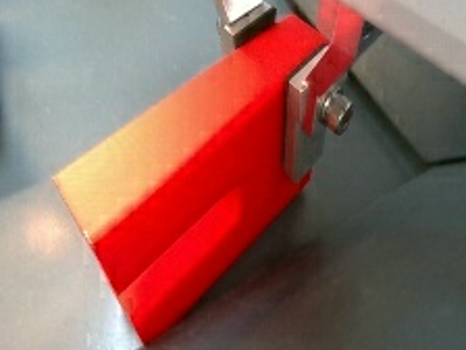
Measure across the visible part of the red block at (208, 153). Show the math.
True size ≈ 6.4 cm
Edge pixels: (169, 97), (261, 229)
Size in pixels = √((261 − 169)² + (229 − 97)²) = 161 px
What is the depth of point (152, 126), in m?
0.11
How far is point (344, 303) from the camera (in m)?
0.11
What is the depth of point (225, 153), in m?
0.12
